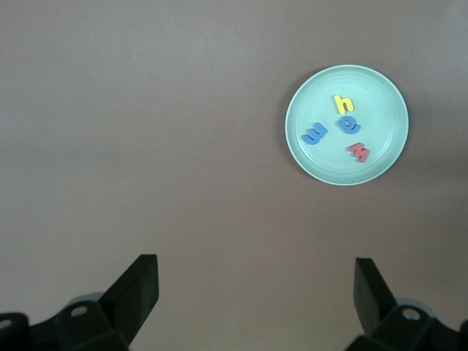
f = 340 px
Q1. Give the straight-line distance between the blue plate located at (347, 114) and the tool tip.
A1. ~17.0 inches

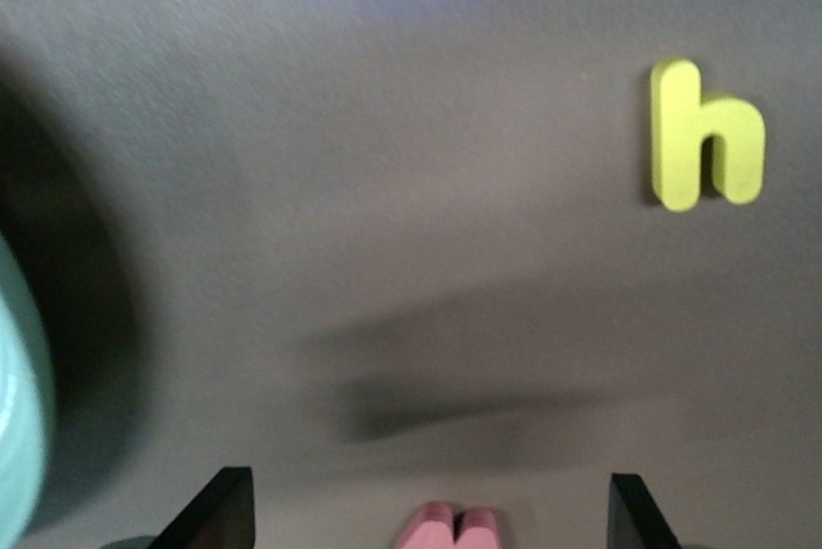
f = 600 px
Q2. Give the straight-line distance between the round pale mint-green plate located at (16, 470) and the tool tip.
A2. ~4.3 inches

